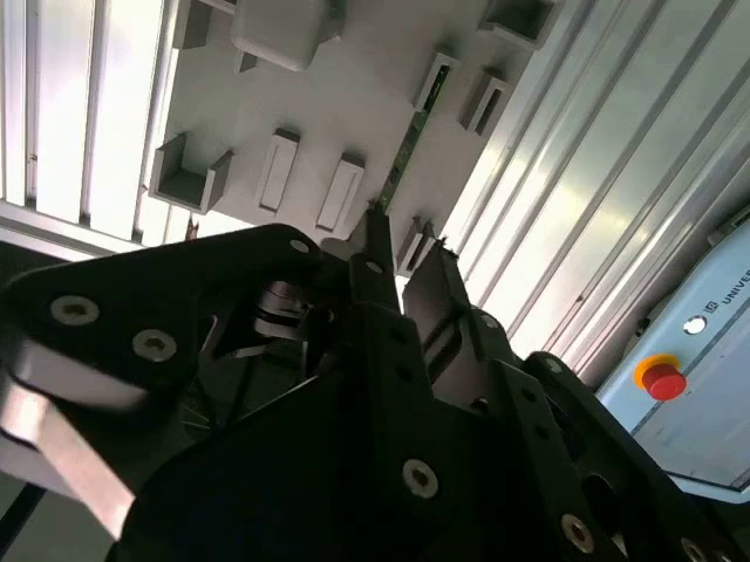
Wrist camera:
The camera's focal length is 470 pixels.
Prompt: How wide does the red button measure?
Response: Close to 0.028 m.

